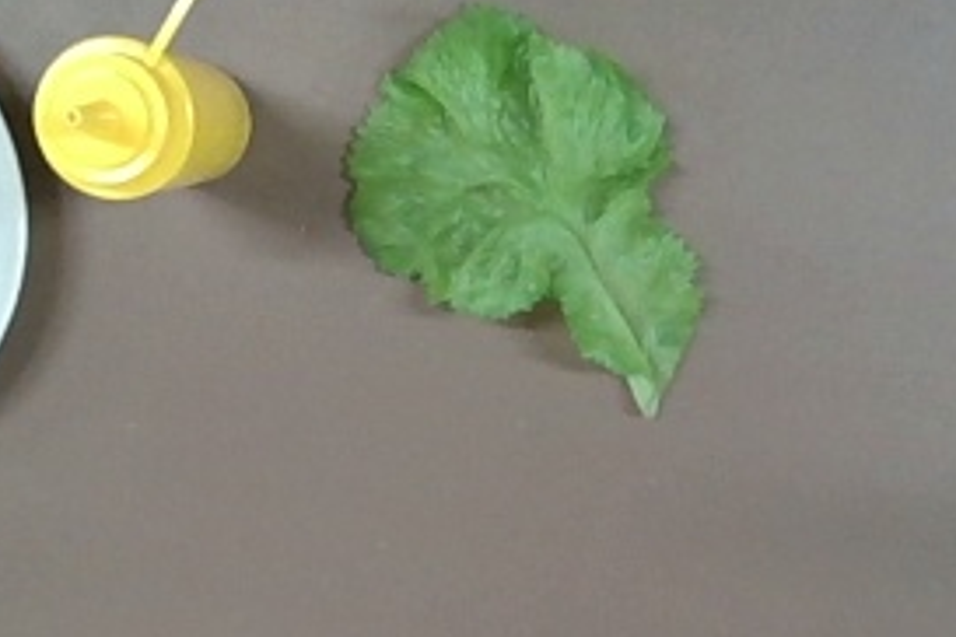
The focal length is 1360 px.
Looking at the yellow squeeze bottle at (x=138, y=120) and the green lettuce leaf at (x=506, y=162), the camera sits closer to the yellow squeeze bottle.
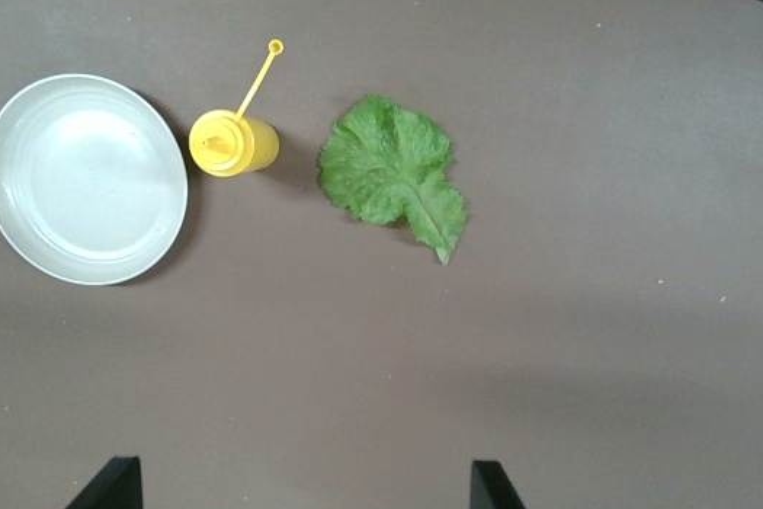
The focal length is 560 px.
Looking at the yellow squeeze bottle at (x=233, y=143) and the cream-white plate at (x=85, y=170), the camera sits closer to the yellow squeeze bottle.
